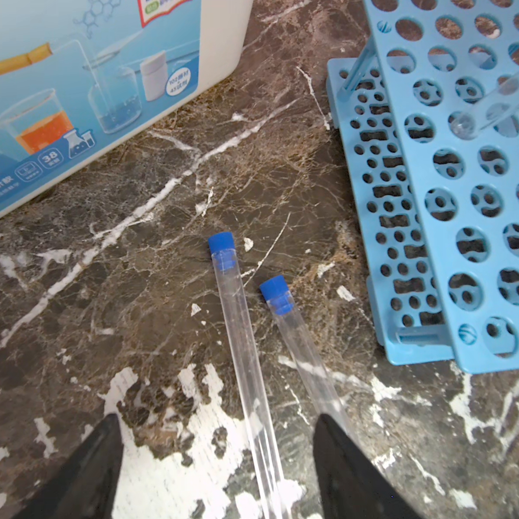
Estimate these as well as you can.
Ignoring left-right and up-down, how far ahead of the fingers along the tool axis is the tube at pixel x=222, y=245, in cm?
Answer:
10.1
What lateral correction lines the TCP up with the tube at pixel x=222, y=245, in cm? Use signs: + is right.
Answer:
+0.6
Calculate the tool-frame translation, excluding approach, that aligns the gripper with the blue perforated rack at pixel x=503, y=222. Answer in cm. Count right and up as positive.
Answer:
+13.8, +4.1
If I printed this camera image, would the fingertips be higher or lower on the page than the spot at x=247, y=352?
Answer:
lower
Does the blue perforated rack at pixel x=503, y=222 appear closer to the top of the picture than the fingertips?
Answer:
yes
